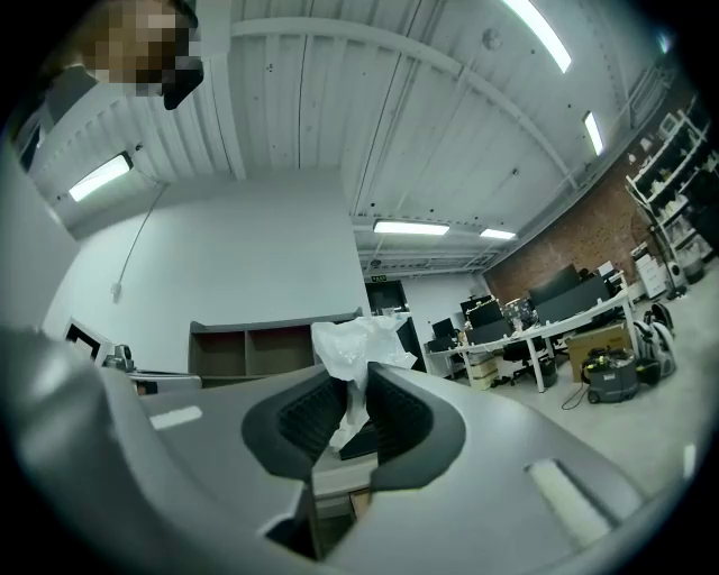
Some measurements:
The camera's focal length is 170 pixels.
What is the depth value of the surface at (258, 167)?
[A] 137 cm
[B] 30 cm
[C] 64 cm
[A] 137 cm
quick q: the surface at (249, 227) farther from cam than the surface at (375, 198)?
[A] No
[B] Yes
[A] No
How far does the surface at (516, 300) lie from the point of view of this shot?
[A] 59 cm
[B] 102 cm
[C] 175 cm
[D] 301 cm
[C] 175 cm
Camera-wise, the surface at (430, 370) or the surface at (457, 202), which is closer?
[A] the surface at (457, 202)
[B] the surface at (430, 370)
[A] the surface at (457, 202)
Estimate depth: the surface at (445, 201).
[A] 449 cm
[B] 231 cm
[B] 231 cm
Using depth, how far is the surface at (430, 370) from the surface at (375, 198)?
[A] 349 cm
[B] 524 cm
[A] 349 cm
Estimate the distance that separates the surface at (249, 227) and the surface at (258, 167).
[A] 192 cm
[B] 127 cm
[C] 291 cm
[D] 84 cm
[D] 84 cm
